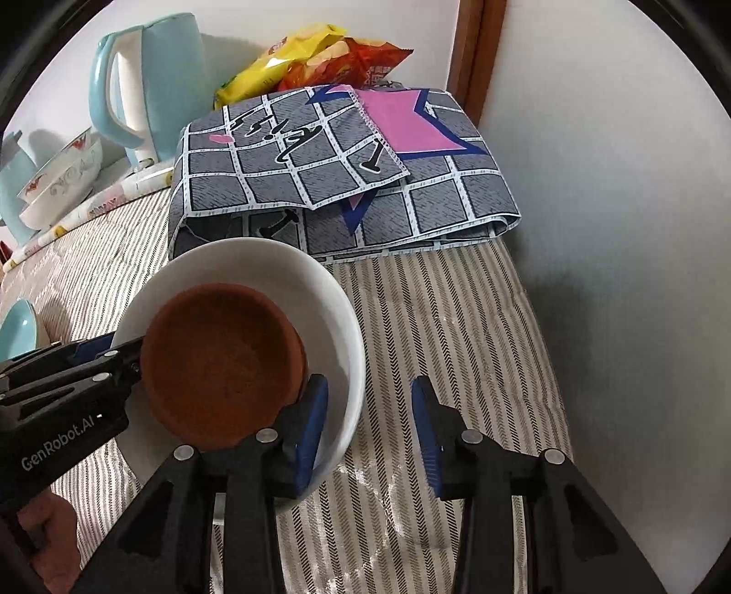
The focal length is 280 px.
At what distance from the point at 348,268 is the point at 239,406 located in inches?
4.54

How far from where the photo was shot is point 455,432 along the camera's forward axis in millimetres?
80

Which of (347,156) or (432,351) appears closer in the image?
(432,351)

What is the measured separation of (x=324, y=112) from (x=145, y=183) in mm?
212

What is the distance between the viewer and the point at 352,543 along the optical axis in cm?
10.9

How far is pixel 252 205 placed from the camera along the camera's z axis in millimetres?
147

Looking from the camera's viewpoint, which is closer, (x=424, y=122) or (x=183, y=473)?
(x=183, y=473)

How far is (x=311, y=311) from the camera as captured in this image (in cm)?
12.3

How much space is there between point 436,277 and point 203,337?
14.7cm

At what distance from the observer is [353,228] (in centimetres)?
19.1

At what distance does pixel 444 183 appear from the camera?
0.184m

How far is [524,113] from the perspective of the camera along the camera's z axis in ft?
0.859

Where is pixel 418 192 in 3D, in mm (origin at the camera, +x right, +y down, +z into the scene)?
(35, -86, 190)

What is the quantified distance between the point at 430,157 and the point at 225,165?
6.03 inches

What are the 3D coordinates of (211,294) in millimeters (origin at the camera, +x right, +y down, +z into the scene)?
(-70, -7, 109)

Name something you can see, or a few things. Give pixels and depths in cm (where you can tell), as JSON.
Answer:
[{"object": "blue kettle", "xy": [142, 87]}, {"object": "folded grey checked cloth", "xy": [338, 174], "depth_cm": 18.5}, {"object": "white bowl", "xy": [329, 293], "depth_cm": 11.3}, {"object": "brown clay dish", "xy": [219, 357], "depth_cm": 11.2}, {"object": "light-blue dish", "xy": [16, 329]}]

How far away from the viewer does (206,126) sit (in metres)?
0.182

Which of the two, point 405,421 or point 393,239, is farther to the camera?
point 393,239
